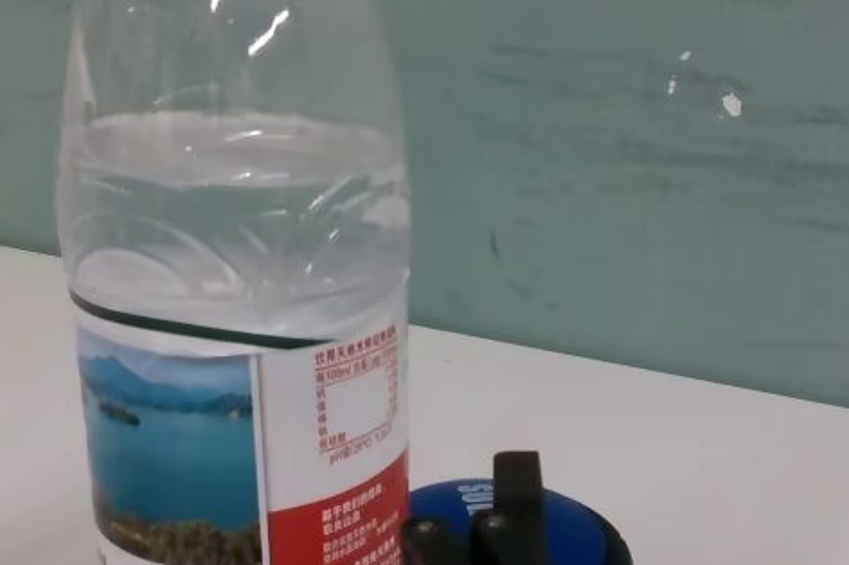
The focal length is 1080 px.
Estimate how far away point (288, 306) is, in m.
0.183
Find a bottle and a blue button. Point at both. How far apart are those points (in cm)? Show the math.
Bottle: pixel (236, 184), depth ≈ 17.7 cm
Blue button: pixel (574, 537), depth ≈ 29.3 cm
Offset across the image ≈ 10.3 cm
Depth offset = 29.3 - 17.7 = 11.6 cm
Straight-line distance = √(offset across the image² + depth offset²) = √(10.3² + 11.6²) = 15.5 cm
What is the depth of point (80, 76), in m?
0.186
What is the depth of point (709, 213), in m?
0.471
